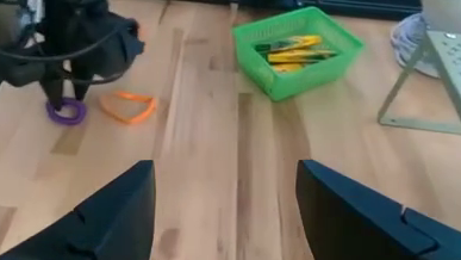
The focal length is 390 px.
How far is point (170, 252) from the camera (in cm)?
36.6
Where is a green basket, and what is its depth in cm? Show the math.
Pixel: (304, 22)
Edge pixels: (242, 69), (348, 33)
Apparent size = sqrt((348 - 242)^2 + (69 - 33)^2) = 112 px
Real size ≈ 15.8 cm
Depth = focal length * real size / apparent size = 390 * 15.8 / 112 = 55.0 cm
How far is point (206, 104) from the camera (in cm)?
50.9
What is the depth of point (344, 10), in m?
0.679
